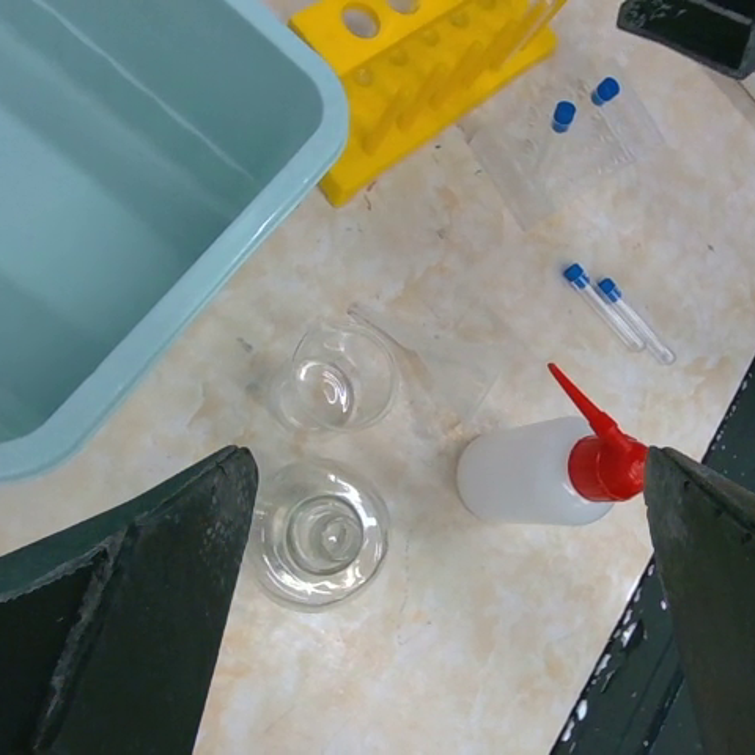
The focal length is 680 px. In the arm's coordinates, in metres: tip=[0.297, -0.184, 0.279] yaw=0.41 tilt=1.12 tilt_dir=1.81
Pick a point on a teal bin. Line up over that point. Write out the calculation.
Teal bin: at (44, 156)
Where the gripper would land: (306, 504)
Offset right in the image ≈ -0.148 m
Offset up in the image ≈ 0.188 m
Image right, in the arm's axes = (cos(yaw), sin(yaw)) = (cos(0.41), sin(0.41)) = (0.917, 0.399)
Image up, in the arm's axes = (-sin(yaw), cos(yaw)) = (-0.399, 0.917)
Move = offset right × image right + offset up × image up = -0.148 × (0.917, 0.399) + 0.188 × (-0.399, 0.917) = (-0.211, 0.113) m
Goal = tip + move = (0.297, -0.184) + (-0.211, 0.113) = (0.086, -0.071) m
Distance to move = √((-0.211)² + 0.113²) = 0.239 m
Already lined up (within 0.02 m)? 0.239 ≥ 0.02, so no
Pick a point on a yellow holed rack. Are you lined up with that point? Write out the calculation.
Yellow holed rack: at (423, 55)
Where the gripper would land: (306, 504)
Offset right in the image ≈ 0.057 m
Offset up in the image ≈ 0.275 m
Image right, in the arm's axes = (cos(yaw), sin(yaw)) = (cos(0.41), sin(0.41)) = (0.917, 0.399)
Image up, in the arm's axes = (-sin(yaw), cos(yaw)) = (-0.399, 0.917)
Move = offset right × image right + offset up × image up = 0.057 × (0.917, 0.399) + 0.275 × (-0.399, 0.917) = (-0.057, 0.275) m
Goal = tip + move = (0.297, -0.184) + (-0.057, 0.275) = (0.240, 0.091) m
Distance to move = √((-0.057)² + 0.275²) = 0.281 m
Lined up (within 0.02 m)? 0.281 ≥ 0.02, so no
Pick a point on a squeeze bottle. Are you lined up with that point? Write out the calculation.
Squeeze bottle: at (549, 471)
Where the gripper would land: (306, 504)
Offset right in the image ≈ 0.116 m
Offset up in the image ≈ 0.017 m
Image right, in the arm's axes = (cos(yaw), sin(yaw)) = (cos(0.41), sin(0.41)) = (0.917, 0.399)
Image up, in the arm's axes = (-sin(yaw), cos(yaw)) = (-0.399, 0.917)
Move = offset right × image right + offset up × image up = 0.116 × (0.917, 0.399) + 0.017 × (-0.399, 0.917) = (0.100, 0.062) m
Goal = tip + move = (0.297, -0.184) + (0.100, 0.062) = (0.397, -0.122) m
Distance to move = √(0.100² + 0.062²) = 0.118 m
Lined up (within 0.02 m)? 0.118 ≥ 0.02, so no
